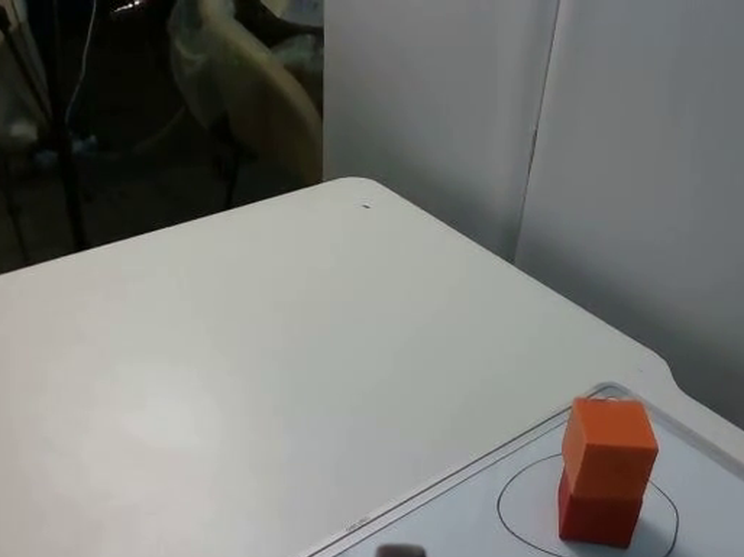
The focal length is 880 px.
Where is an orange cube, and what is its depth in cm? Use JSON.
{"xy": [610, 441], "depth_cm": 58.8}
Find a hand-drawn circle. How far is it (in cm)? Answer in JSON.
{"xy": [526, 505], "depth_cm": 67.8}
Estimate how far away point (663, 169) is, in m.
0.839
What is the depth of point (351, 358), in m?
0.824
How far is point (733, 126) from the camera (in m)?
0.763
